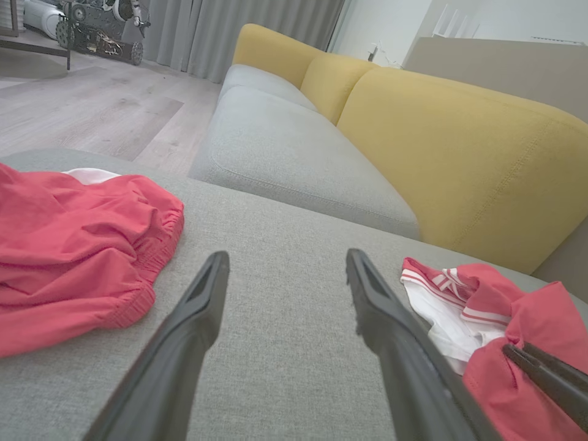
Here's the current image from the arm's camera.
**Which of these two is further from the camera: the spot at (x=371, y=313), the spot at (x=405, y=149)?
1) the spot at (x=371, y=313)
2) the spot at (x=405, y=149)**
2)

**Which of these two is further from the camera: the spot at (x=148, y=29), the spot at (x=40, y=31)?
1) the spot at (x=148, y=29)
2) the spot at (x=40, y=31)**
1)

**Which of these two is further from the camera: the spot at (x=451, y=215), the spot at (x=476, y=22)?
1) the spot at (x=476, y=22)
2) the spot at (x=451, y=215)**
1)

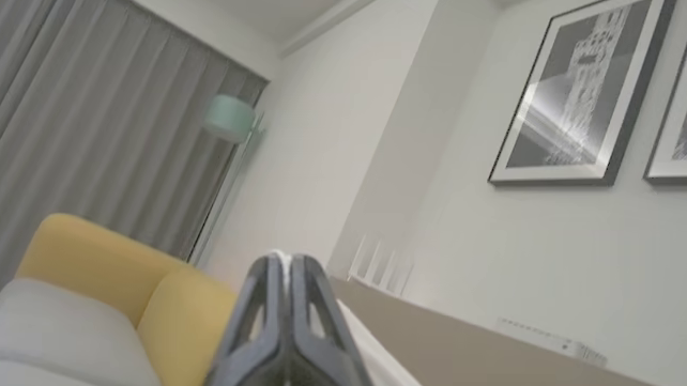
**Which of these two is further from the camera: the spot at (x=381, y=295), the spot at (x=152, y=86)?
1) the spot at (x=152, y=86)
2) the spot at (x=381, y=295)**
1)

**Which of these two is further from the camera: the spot at (x=284, y=105), the spot at (x=585, y=114)?
1) the spot at (x=585, y=114)
2) the spot at (x=284, y=105)**
2)

**Which of these two is further from the camera: the spot at (x=520, y=120), the spot at (x=475, y=9)?
1) the spot at (x=475, y=9)
2) the spot at (x=520, y=120)**
1)

